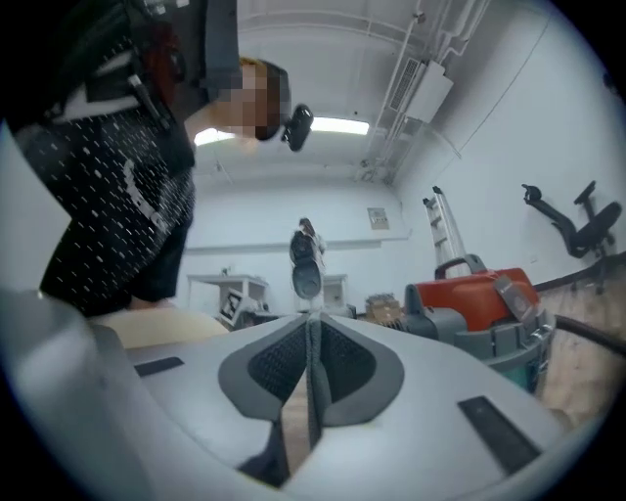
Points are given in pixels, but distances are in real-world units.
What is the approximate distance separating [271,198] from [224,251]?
1623 millimetres

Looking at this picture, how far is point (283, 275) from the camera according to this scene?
2.88 meters

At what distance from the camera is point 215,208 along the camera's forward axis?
10.468 ft

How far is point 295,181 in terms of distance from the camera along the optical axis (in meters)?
3.47

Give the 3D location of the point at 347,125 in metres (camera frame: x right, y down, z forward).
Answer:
(0.554, -2.009, 1.995)

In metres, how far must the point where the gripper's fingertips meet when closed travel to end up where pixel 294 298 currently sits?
2.82

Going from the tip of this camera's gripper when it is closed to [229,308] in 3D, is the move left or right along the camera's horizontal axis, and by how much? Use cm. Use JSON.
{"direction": "left", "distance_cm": 18.2}

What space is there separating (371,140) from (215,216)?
3789mm

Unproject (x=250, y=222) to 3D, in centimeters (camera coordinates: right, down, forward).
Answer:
(-139.9, -56.4, 311.5)

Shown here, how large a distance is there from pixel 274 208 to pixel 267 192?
522mm

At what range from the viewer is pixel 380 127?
2.31 meters

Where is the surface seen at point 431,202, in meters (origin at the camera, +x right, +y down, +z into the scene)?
(2.162, -0.844, 2.233)

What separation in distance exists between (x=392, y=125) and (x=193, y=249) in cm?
498.9

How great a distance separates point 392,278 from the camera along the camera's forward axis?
9.587 feet

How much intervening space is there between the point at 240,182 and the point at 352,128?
115.18 inches

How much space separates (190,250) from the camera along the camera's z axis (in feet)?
9.57

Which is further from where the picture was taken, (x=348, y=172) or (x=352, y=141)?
(x=348, y=172)

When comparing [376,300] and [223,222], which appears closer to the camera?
[376,300]

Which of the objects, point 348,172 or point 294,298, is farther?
point 348,172

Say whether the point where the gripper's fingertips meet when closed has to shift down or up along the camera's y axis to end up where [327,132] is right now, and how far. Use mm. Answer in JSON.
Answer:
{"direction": "up", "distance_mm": 2414}

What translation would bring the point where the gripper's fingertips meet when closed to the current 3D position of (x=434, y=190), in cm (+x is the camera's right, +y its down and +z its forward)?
(209.7, -105.2, 194.3)

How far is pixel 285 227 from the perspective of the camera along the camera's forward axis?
3.11m

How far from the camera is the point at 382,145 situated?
8.854ft

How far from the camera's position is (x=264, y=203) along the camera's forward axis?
3.27 metres

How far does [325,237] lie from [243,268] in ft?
6.02
